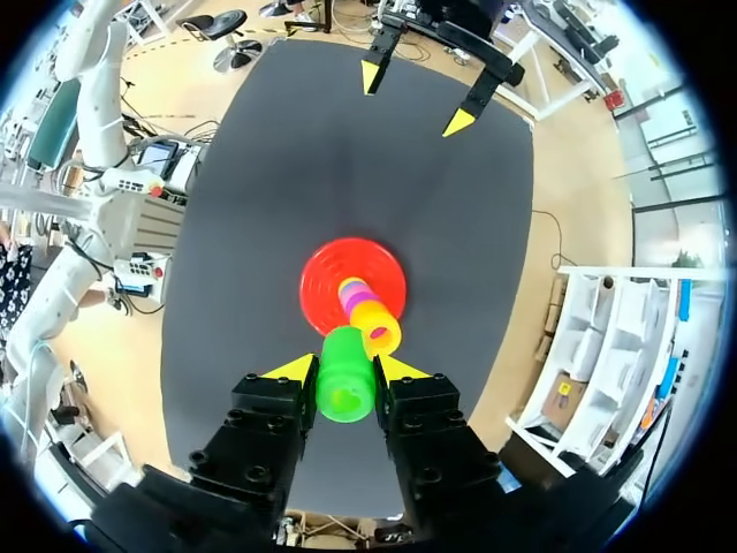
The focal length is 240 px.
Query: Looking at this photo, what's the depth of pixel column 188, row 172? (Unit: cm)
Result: 75.7
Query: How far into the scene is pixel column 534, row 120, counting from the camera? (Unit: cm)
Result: 120.2
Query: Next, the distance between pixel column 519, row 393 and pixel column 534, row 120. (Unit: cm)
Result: 199.2
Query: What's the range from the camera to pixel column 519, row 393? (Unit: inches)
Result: 47.7
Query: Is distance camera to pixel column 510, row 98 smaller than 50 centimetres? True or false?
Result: False.
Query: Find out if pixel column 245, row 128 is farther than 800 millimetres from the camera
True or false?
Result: False.
